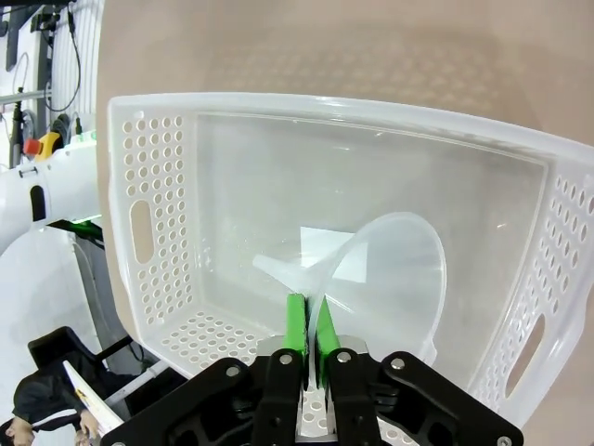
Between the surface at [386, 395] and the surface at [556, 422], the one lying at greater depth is the surface at [556, 422].
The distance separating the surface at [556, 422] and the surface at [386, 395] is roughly 22.8 cm.
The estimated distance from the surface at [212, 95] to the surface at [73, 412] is 207.5 cm.
